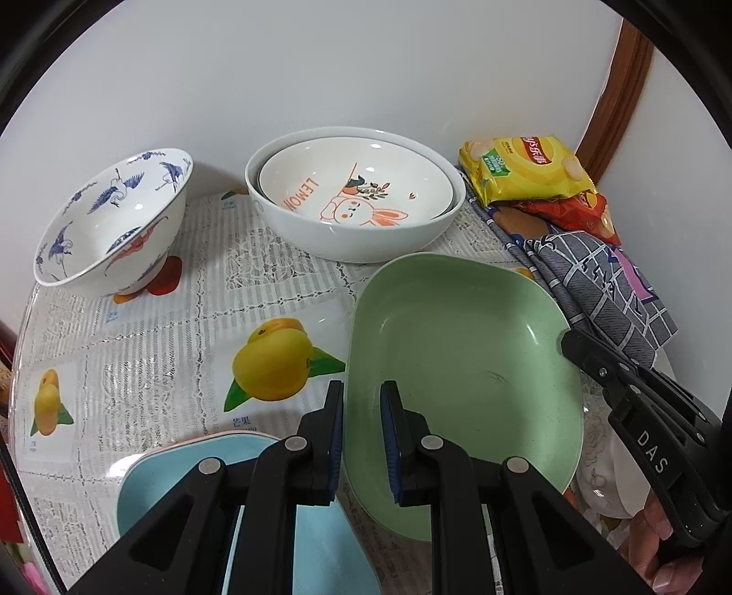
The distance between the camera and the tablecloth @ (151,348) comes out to 176 mm.
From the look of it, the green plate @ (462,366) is 156 mm from the camera.
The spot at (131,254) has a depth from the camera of 143 mm.
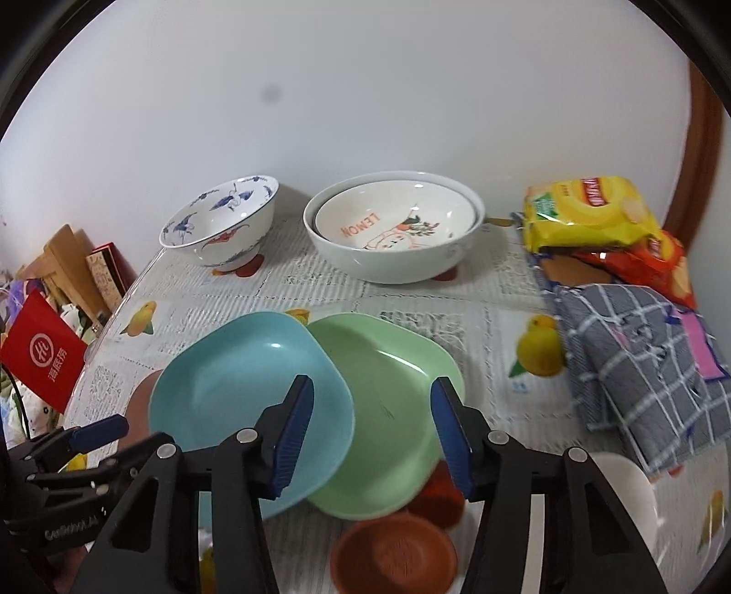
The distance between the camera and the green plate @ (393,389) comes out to 218 mm.
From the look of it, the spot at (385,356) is 238 mm from the camera.
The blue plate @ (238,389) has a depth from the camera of 190 mm.
